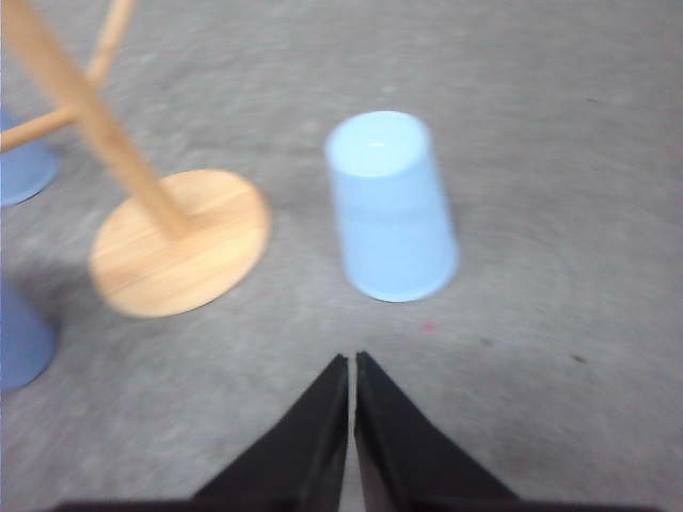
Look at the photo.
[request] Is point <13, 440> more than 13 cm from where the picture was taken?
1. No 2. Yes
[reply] 2
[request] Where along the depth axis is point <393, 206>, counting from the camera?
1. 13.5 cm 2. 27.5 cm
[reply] 2
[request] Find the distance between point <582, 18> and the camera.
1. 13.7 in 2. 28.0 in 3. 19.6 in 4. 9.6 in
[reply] 3
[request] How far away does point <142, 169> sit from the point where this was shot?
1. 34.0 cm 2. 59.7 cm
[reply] 1
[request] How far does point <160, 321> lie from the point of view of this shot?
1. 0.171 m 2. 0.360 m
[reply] 2
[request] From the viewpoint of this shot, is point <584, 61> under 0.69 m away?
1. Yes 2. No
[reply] 1
